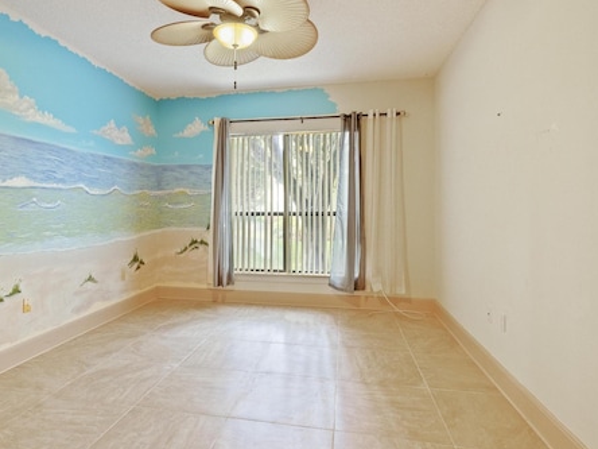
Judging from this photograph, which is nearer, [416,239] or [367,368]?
[367,368]

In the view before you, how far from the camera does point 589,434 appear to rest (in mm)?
1397

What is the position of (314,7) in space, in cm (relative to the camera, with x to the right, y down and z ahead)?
(9, -148, 208)

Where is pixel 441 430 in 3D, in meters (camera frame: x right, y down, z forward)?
(0.67, 0.99, 1.71)

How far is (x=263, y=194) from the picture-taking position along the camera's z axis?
3754mm

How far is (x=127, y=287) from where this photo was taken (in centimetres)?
334

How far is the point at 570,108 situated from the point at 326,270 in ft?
8.74

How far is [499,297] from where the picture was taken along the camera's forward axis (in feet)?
6.89

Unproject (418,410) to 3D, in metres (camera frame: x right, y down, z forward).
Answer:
(0.62, 0.99, 1.87)

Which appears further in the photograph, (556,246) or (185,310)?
(185,310)

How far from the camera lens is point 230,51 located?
1949 millimetres

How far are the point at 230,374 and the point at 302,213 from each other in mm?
1976

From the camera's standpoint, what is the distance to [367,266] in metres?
3.56

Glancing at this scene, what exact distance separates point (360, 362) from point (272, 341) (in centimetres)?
72

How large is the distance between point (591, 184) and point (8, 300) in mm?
3265

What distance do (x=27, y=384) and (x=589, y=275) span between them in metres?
2.94

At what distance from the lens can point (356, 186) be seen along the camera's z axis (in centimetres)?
349

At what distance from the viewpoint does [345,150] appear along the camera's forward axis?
3.50 meters

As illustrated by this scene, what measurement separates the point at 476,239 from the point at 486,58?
122 centimetres

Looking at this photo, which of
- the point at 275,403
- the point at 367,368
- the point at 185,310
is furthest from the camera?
the point at 185,310

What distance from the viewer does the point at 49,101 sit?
7.47 feet

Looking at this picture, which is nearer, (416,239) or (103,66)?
(103,66)

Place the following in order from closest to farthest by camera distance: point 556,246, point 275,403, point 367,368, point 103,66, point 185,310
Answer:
1. point 556,246
2. point 275,403
3. point 367,368
4. point 103,66
5. point 185,310
